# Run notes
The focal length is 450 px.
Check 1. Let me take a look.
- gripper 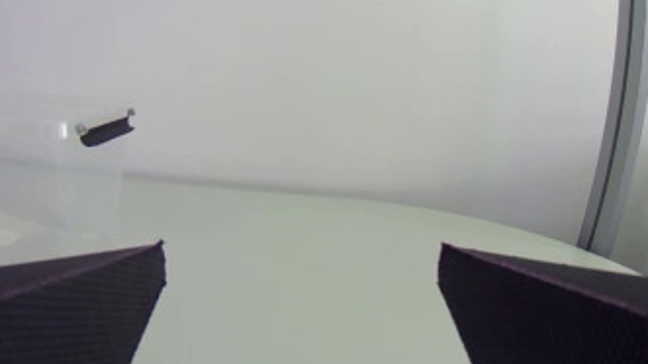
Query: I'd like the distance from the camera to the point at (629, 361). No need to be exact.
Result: Its depth is about 0.04 m.
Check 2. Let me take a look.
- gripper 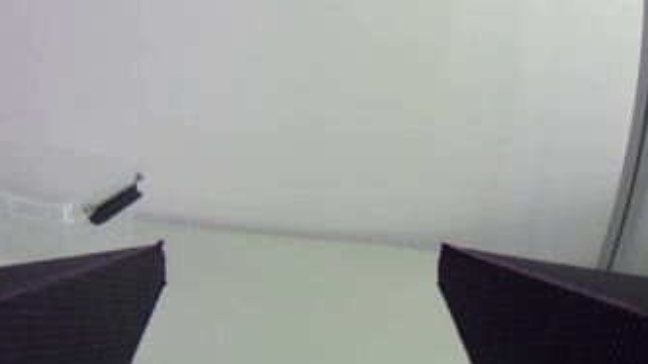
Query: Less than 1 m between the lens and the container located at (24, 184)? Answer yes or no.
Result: yes
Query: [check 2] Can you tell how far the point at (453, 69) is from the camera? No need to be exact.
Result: Roughly 0.76 m.
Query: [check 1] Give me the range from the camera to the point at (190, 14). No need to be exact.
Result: Close to 0.72 m.
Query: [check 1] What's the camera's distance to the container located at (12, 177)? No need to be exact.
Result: It's roughly 0.35 m from the lens.
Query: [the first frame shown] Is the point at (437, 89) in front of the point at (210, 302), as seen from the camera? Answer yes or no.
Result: no
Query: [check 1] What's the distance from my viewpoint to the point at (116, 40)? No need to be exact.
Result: 0.72 m from the camera.
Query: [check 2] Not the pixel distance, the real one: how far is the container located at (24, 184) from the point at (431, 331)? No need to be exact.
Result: Looks like 0.57 m.
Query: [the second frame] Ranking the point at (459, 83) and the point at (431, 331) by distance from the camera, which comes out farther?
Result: I think the point at (459, 83).
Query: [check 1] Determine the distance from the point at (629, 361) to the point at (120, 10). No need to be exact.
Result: 0.84 m or so.
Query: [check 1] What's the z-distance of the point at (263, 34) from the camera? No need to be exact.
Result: Its depth is about 0.74 m.
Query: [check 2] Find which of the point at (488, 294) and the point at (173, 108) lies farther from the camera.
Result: The point at (173, 108) sits farther back.
